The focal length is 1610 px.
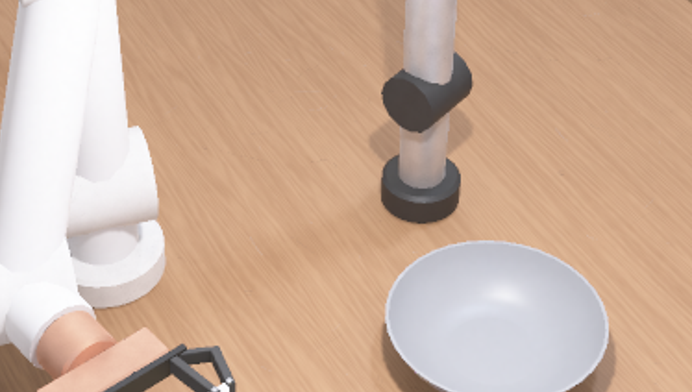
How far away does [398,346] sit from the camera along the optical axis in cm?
141.0

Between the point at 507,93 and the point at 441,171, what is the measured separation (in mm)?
208

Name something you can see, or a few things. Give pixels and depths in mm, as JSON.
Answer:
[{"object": "bowl", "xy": [496, 322], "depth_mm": 1485}]

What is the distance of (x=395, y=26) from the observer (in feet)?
5.97

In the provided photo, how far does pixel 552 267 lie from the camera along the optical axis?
148.9cm

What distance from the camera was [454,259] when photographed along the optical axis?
4.917ft

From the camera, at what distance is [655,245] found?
1.57m

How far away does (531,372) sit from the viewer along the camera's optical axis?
56.76 inches

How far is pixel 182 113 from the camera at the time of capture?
1.70 metres

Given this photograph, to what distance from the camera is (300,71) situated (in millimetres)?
1758

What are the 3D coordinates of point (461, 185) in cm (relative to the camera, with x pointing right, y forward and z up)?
(11.5, 162.7, 1.0)

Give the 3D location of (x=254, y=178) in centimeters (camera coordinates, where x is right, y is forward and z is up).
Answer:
(-9.2, 162.8, 1.8)
